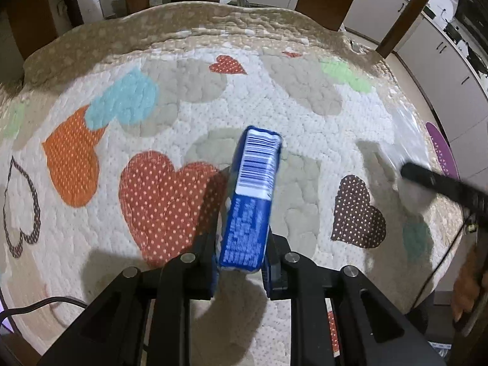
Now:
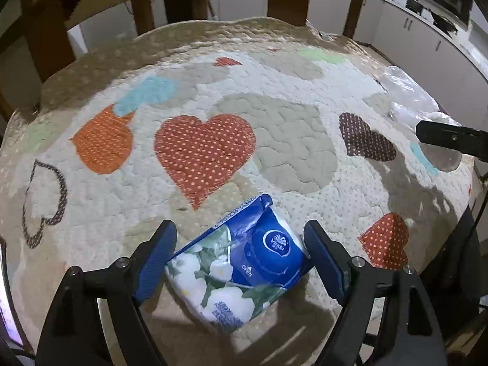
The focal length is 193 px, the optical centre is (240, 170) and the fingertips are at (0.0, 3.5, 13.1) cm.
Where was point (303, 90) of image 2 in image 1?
[311, 133]
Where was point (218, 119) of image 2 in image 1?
[193, 169]
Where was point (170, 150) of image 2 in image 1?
[135, 203]
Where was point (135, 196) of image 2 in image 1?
[101, 248]
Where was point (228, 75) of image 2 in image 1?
[223, 93]
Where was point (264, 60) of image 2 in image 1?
[275, 70]
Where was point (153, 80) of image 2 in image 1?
[135, 77]
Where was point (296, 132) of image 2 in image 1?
[283, 202]
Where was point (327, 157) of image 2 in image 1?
[306, 242]
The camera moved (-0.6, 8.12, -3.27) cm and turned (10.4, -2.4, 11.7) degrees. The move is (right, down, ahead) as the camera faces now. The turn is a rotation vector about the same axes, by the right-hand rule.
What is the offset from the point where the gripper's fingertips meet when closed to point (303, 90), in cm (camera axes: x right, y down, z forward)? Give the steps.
Match in image 1: (311, 133)
Lens distortion: too large to triangulate
Depth by eye ≈ 21.7 cm
Right of the camera ≈ 7.9 cm
Down from the camera ≈ -10.0 cm
From the fingertips = (right, down, depth) − fingertips = (7.9, -10.0, 21.7) − (0.0, 3.5, 13.1) = (7.9, -13.5, 8.6) cm
Between the fingers? no
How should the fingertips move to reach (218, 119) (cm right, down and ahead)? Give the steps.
Match in image 1: (193, 169)
Lens distortion: small
Without the rotation = (193, 169) rotated by (-10.4, 2.4, -11.7) degrees = (205, 213)
Disparity in y = 213 − 119 = 94 px
Pixels from centre = 213 − 170 = 43 px
Depth = (focal length × move down − pixels from centre × move ahead) / disparity = (193 × 8.12 − 43 × (-3.27)) / 94 = (1567.16 − (-140.61)) / 94 = 1707.77 / 94 = 18.2 cm
Right of the camera ≈ -2.2 cm
Down from the camera ≈ -5.0 cm
From the fingertips = (right, down, depth) − fingertips = (-2.2, -5.0, 18.2) − (0.0, 3.5, 13.1) = (-2.2, -8.5, 5.1) cm
Between the fingers? no
